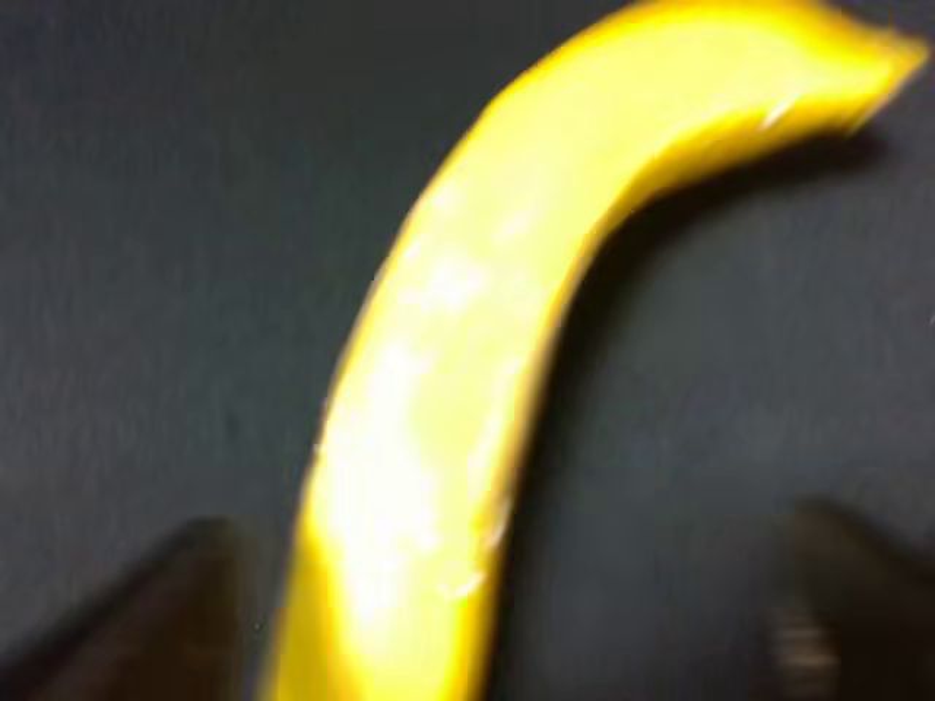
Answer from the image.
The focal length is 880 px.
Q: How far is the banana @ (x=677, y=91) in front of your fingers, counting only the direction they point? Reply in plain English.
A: The along-axis distance from the fingertips to the banana @ (x=677, y=91) works out to 0.063 metres.
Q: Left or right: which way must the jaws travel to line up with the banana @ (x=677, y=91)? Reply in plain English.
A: With the gripper as reference, the banana @ (x=677, y=91) sits to the right.
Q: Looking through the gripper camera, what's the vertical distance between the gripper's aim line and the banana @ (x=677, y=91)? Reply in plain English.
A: Measured in the wrist cam image, the banana @ (x=677, y=91)'s vertical distance from the end effector's aim line is 0.057 metres up.
